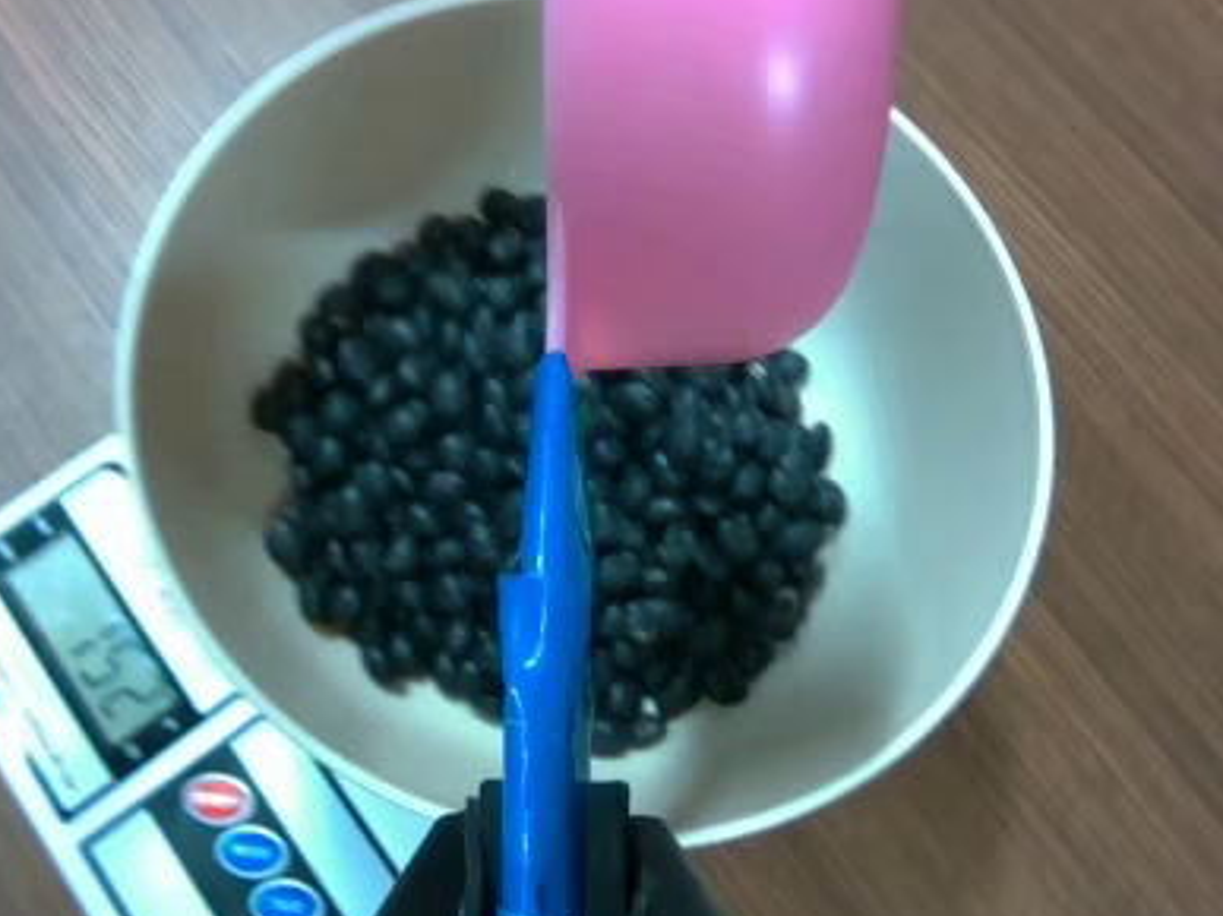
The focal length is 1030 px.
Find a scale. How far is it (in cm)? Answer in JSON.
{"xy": [225, 851], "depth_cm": 23.2}
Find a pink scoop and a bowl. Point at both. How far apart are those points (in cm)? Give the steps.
Pink scoop: pixel (715, 20), depth: about 10.2 cm
Bowl: pixel (365, 140), depth: about 21.9 cm
Difference across the image: about 6.3 cm
Depth difference = 21.9 - 10.2 = 11.7 cm
Total distance = sqrt(difference across the image^2 + depth difference^2) = sqrt(6.3^2 + 11.7^2) = 13.3 cm
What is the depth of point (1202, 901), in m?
0.266
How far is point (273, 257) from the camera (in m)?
0.218
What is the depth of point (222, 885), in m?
0.230
